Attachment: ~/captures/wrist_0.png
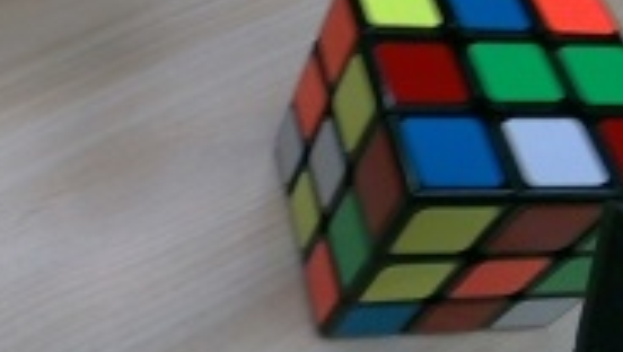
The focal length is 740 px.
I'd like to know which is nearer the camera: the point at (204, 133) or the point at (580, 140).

The point at (580, 140) is closest.

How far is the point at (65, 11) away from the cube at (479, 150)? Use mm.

I get 130 millimetres.

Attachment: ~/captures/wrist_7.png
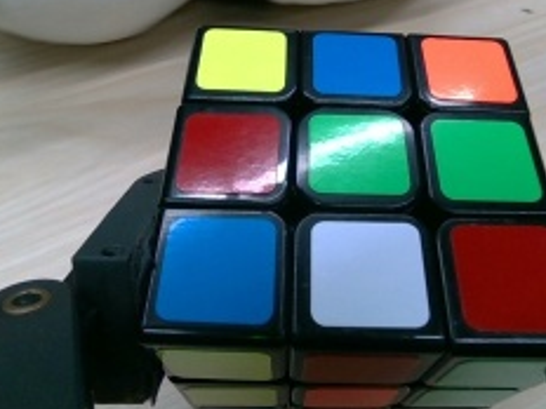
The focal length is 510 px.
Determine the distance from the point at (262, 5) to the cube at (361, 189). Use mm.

roughly 184 millimetres

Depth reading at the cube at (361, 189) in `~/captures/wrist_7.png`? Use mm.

I'd say 68 millimetres.

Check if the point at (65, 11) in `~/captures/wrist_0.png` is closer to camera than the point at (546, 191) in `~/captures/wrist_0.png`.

no

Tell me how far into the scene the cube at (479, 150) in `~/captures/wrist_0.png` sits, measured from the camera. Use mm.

That's 136 millimetres.

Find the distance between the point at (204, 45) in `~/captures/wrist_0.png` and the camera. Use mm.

Approximately 213 millimetres.

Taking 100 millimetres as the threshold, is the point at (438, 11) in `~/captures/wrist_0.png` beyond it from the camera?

yes

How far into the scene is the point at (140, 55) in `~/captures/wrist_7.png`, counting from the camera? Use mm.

About 213 millimetres from the camera.

